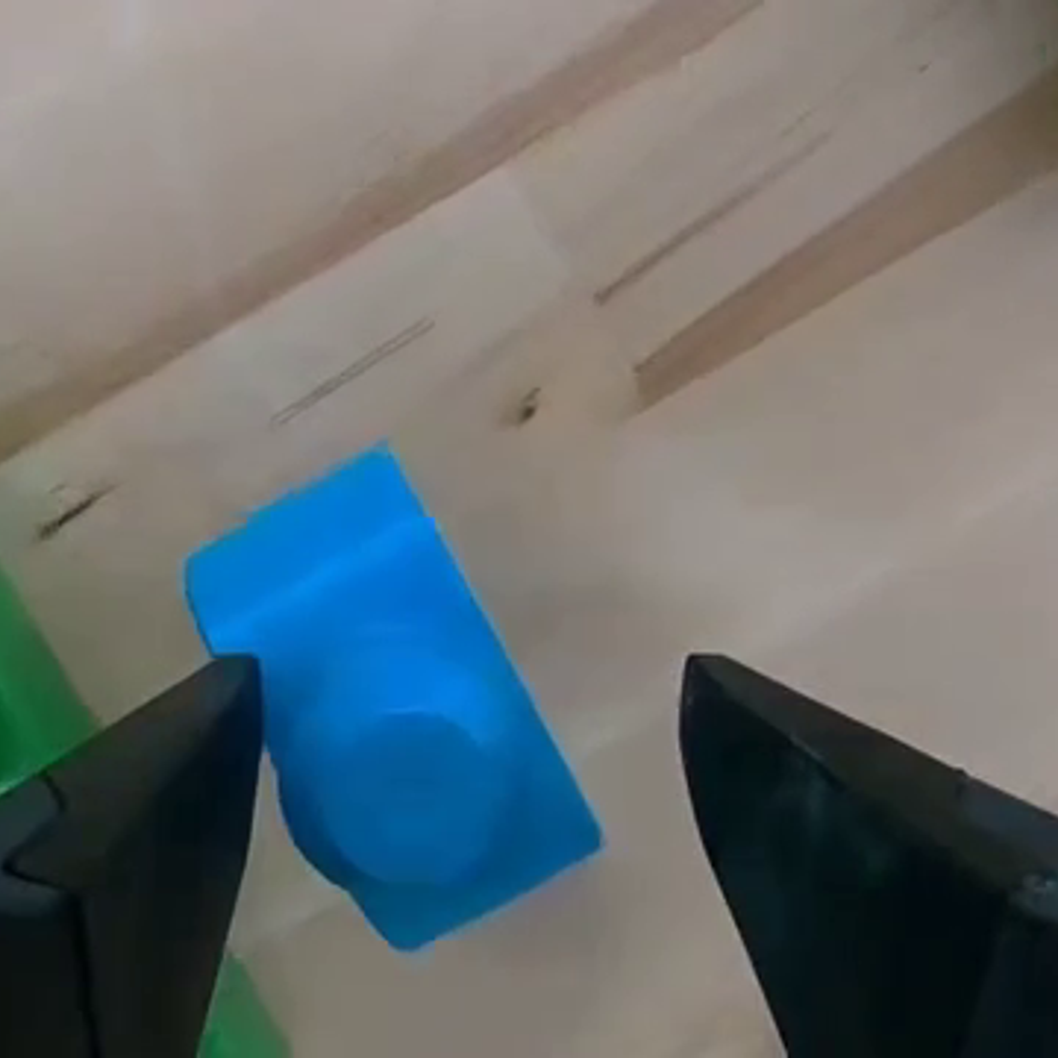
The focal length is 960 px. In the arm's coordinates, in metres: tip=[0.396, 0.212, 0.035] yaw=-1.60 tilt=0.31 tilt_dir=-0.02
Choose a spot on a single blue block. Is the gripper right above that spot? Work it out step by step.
Single blue block: at (395, 715)
Where the gripper would land: (482, 703)
Offset right in the image ≈ -0.010 m
Offset up in the image ≈ 0.002 m
Image right, in the arm's axes = (cos(yaw), sin(yaw)) = (cos(-1.60), sin(-1.60)) = (-0.029, -1.000)
Image up, in the arm's axes = (-sin(yaw), cos(yaw)) = (1.000, -0.029)
Move = offset right · image right + offset up · image up = -0.010 · (-0.029, -1.000) + 0.002 · (1.000, -0.029) = (0.002, 0.010) m
Goal = tip + move = (0.396, 0.212) + (0.002, 0.010) = (0.398, 0.222) m
Length of the move = √(0.002² + 0.010²) = 0.010 m
Lined up (within 0.02 m)? 0.010 < 0.02, so yes
